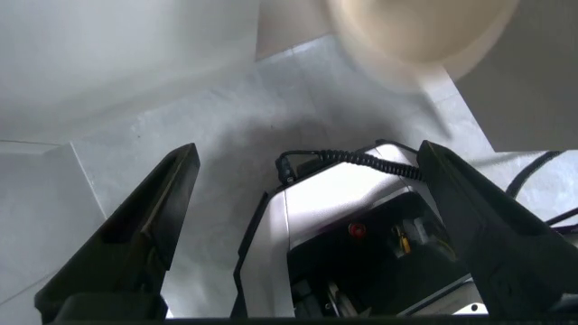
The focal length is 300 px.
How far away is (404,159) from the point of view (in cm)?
50.5

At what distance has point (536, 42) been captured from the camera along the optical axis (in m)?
0.43
